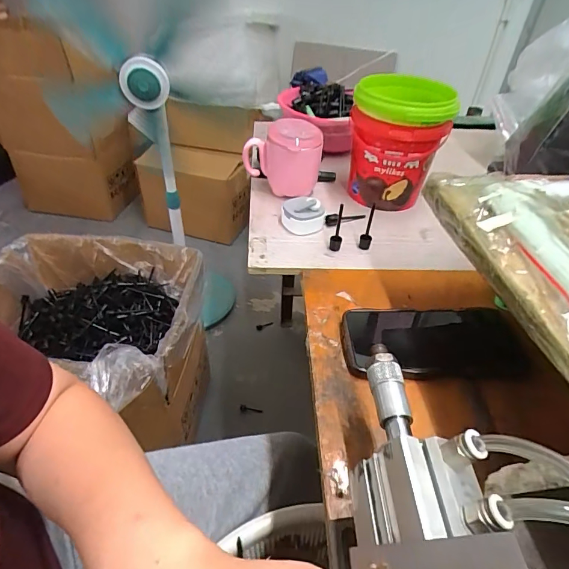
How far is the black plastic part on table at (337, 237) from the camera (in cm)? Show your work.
Endpoints: (342, 203), (334, 252)
True size ≈ 6.1 cm
Apparent size = √((342 − 334)² + (252 − 203)²) = 50 px
Focal length ≈ 400 px
Distance = focal length × true size / apparent size = 400 × 6.1 / 50 = 48.8 cm
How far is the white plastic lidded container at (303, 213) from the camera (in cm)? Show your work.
Endpoints: (280, 216), (325, 216)
True size ≈ 6.0 cm
Apparent size = 325 − 280 = 45 px
Distance = focal length × true size / apparent size = 400 × 6.0 / 45 = 53.3 cm
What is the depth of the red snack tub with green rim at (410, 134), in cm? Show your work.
Endpoints: (401, 73), (401, 211)
True size ≈ 19.9 cm
Apparent size = 211 − 73 = 138 px
Distance = focal length × true size / apparent size = 400 × 19.9 / 138 = 57.7 cm
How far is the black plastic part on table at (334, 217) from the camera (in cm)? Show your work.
Endpoints: (324, 223), (365, 214)
True size ≈ 5.7 cm
Apparent size = √((365 − 324)² + (223 − 214)²) = 42 px
Distance = focal length × true size / apparent size = 400 × 5.7 / 42 = 54.3 cm
